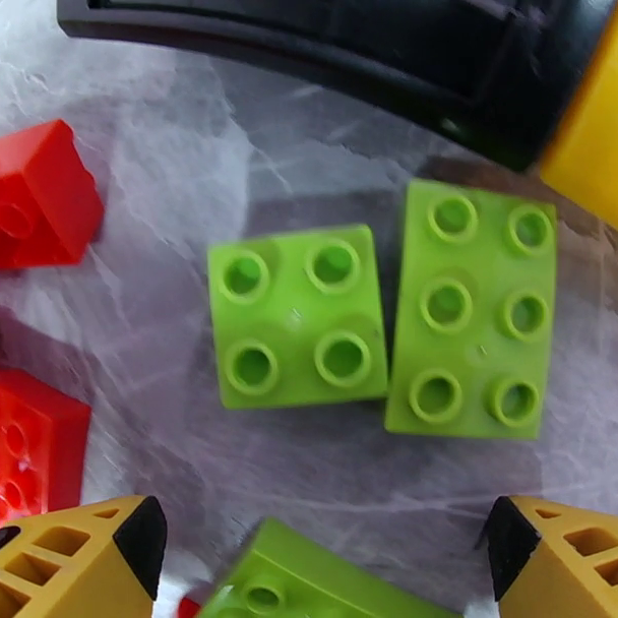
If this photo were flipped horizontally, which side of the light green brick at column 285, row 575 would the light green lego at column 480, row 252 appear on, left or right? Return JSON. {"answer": "left"}
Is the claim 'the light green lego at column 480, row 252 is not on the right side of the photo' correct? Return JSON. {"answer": "no"}
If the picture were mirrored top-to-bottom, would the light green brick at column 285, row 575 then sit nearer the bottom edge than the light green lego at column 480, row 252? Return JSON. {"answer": "no"}
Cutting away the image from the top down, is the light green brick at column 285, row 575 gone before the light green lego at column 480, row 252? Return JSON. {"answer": "no"}
